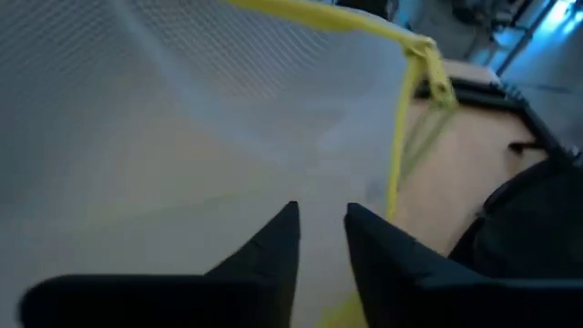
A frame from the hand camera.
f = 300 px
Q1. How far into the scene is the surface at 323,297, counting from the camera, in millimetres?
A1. 301 millimetres.

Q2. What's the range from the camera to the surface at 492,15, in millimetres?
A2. 2926 millimetres.

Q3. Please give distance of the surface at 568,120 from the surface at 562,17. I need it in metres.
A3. 1.391 metres.

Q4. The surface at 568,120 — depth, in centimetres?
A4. 267.5 centimetres.

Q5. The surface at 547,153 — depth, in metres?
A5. 0.527 metres.

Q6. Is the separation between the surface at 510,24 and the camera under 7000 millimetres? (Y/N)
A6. Y.

